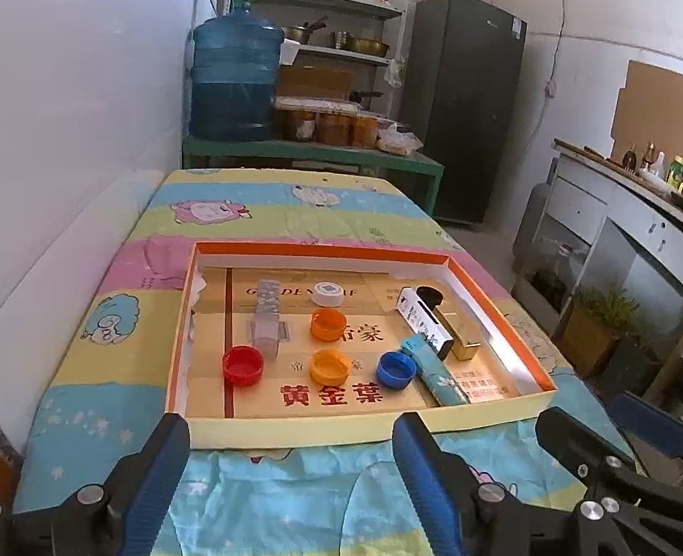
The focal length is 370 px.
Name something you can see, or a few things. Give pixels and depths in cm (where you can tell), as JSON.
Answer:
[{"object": "blue cap", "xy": [396, 369], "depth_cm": 29.4}, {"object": "blue water jug", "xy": [236, 78]}, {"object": "red cap", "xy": [243, 366], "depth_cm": 26.5}, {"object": "shallow orange-rimmed cardboard tray", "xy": [358, 431], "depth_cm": 21.7}, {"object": "white cap", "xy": [328, 292], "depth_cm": 35.8}, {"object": "clear plastic case", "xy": [268, 315]}]

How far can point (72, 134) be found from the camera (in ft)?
0.844

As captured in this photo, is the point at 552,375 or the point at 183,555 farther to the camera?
the point at 552,375

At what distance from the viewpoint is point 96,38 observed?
0.263 meters

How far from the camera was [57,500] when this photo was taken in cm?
13.9

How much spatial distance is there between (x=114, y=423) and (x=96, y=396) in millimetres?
31

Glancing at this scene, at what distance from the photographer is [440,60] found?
69.81 inches

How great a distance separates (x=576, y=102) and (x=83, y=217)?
2.369 meters

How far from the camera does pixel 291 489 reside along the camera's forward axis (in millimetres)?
190

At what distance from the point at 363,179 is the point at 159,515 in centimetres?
82.3

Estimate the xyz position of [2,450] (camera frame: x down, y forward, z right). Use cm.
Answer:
(10.4, 14.2, -21.3)

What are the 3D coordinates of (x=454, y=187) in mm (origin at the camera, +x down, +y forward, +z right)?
(-575, 2225, 717)

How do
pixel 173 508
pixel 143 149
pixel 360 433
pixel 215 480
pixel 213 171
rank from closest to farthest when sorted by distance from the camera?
pixel 173 508, pixel 215 480, pixel 360 433, pixel 143 149, pixel 213 171

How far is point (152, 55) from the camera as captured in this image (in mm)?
495

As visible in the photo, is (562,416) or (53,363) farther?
(53,363)

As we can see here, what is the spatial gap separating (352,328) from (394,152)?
953mm

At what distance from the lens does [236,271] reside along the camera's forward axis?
0.387m

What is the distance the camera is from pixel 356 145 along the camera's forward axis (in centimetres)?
115.9
